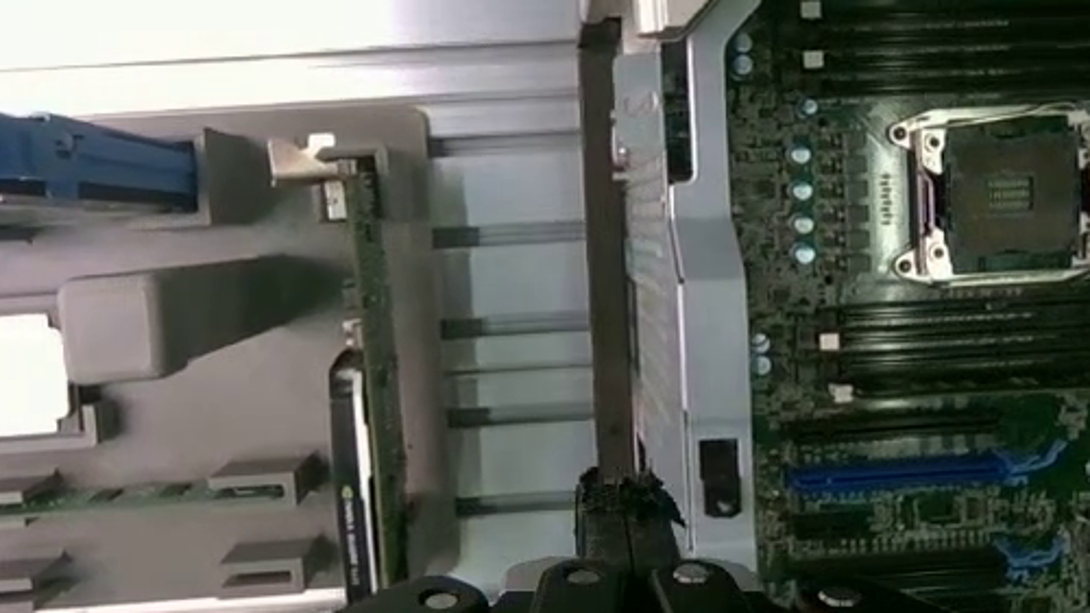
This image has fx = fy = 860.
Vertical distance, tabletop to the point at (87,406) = 0.8 in
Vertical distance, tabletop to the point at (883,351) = 0.8 in
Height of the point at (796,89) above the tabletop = 0.8 in
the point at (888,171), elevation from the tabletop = 0.7 in
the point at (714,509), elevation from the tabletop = 6.6 in
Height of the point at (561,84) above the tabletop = 0.0 in
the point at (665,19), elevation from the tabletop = 6.5 in
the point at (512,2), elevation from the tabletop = 0.0 in
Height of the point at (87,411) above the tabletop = 0.8 in
